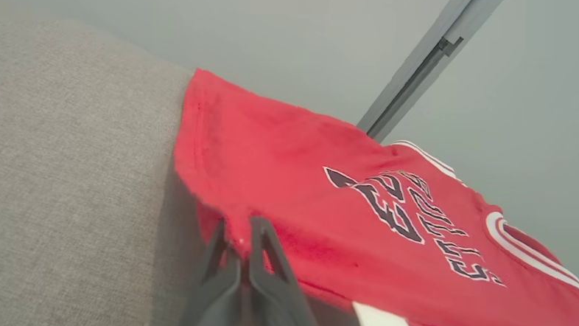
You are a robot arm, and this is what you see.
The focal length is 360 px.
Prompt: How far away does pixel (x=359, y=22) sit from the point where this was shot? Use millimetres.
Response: About 610mm.

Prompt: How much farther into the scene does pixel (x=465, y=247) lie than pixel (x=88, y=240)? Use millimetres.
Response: About 149mm.

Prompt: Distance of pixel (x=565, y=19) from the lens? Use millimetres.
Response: About 625mm.

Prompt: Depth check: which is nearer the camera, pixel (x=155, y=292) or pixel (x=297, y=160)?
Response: Pixel (x=155, y=292).

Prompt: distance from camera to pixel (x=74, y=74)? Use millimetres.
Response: About 260mm.

